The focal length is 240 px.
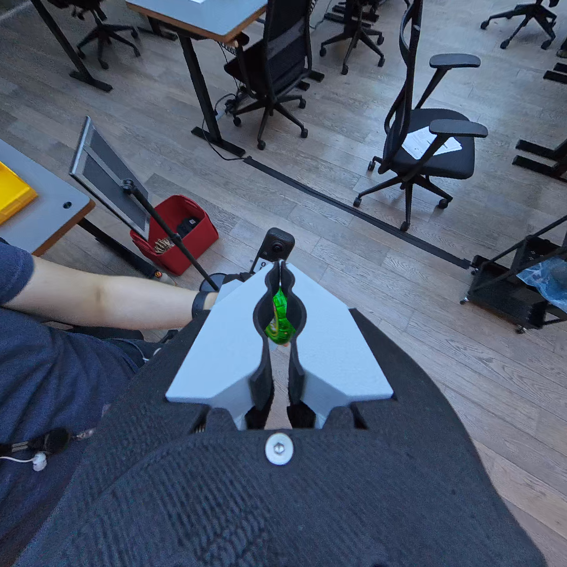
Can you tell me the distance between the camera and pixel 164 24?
1372mm

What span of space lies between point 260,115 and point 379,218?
1.49 m

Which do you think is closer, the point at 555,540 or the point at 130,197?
the point at 130,197

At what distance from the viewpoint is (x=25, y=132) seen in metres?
2.24

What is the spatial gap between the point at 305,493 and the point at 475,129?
1519 millimetres

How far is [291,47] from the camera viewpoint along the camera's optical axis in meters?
1.62

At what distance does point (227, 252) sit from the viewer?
1700 mm

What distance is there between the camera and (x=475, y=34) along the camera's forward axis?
2.54 m

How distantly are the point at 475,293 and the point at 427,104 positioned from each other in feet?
6.17

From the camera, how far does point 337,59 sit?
8.126 feet

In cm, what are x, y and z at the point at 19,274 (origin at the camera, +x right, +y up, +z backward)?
(-34.7, 1.2, -31.3)

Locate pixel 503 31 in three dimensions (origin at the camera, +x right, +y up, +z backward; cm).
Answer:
(234.4, 268.4, -253.6)

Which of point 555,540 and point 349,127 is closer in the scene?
point 555,540

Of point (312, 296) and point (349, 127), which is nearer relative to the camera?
point (312, 296)

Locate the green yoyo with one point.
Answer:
(279,319)

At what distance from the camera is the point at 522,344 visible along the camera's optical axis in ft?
4.55

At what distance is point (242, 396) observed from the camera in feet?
0.23

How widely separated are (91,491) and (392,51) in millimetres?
3663
